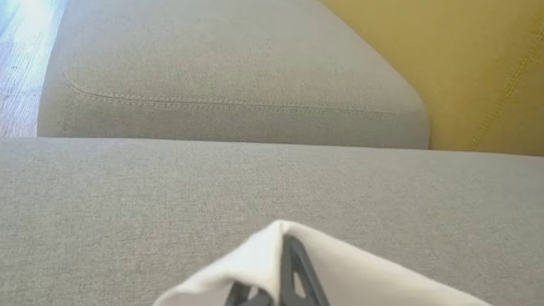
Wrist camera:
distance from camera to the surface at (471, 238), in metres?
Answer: 0.288
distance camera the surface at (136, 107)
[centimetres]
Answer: 46.9
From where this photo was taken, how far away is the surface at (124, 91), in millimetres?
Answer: 471
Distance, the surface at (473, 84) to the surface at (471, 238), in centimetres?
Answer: 40.0
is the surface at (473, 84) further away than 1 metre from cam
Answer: no
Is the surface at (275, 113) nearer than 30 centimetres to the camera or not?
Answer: no
